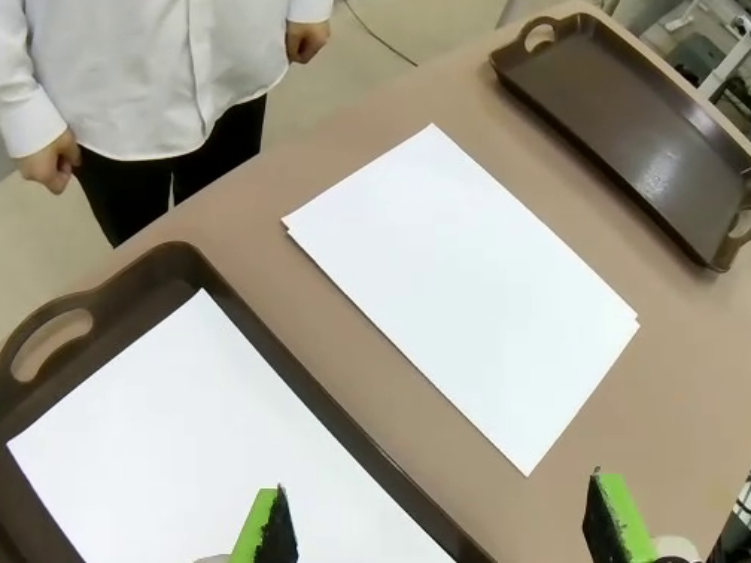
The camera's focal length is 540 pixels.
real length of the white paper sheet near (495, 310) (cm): 31
